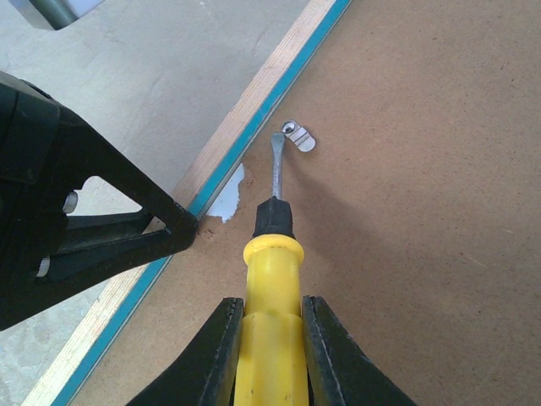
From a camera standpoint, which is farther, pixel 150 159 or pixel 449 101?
pixel 150 159

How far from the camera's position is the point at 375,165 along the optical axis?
141 mm

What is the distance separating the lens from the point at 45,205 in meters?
0.086

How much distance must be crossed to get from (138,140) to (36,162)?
0.141 metres

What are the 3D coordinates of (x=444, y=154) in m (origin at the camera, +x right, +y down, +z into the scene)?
(0.069, -0.019, 0.131)

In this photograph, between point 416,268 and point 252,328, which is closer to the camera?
point 252,328

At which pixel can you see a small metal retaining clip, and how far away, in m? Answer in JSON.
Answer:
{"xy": [300, 138], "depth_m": 0.157}

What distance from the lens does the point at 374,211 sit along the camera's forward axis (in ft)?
0.434

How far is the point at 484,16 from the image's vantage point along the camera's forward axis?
0.147m

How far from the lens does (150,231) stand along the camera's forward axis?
0.145 meters

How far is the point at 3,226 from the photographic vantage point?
7.8 cm

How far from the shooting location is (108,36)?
26.2cm

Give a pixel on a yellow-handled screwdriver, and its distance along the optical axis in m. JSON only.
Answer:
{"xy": [272, 255], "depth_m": 0.097}

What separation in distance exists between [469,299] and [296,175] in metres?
0.083

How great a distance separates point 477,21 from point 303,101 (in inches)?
3.33

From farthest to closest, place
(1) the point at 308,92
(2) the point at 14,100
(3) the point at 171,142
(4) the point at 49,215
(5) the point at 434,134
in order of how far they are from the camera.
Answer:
(3) the point at 171,142 → (1) the point at 308,92 → (5) the point at 434,134 → (4) the point at 49,215 → (2) the point at 14,100

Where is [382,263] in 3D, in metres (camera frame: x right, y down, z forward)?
(0.042, 0.023, 0.124)

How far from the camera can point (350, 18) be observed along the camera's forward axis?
17.5 cm

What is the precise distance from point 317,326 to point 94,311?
0.396ft
